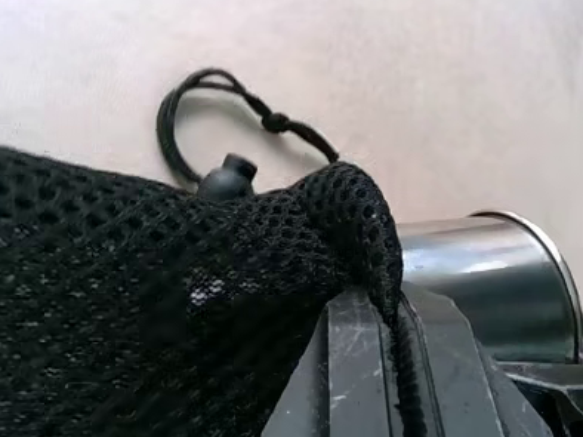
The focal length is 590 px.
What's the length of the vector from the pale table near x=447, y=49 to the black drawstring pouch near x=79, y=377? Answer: 25.1cm
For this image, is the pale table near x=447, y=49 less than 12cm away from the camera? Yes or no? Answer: no
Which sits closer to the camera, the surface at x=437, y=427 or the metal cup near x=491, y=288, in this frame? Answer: the surface at x=437, y=427
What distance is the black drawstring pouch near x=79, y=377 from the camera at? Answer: 8.3cm
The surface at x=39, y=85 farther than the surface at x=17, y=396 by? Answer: 7.1cm
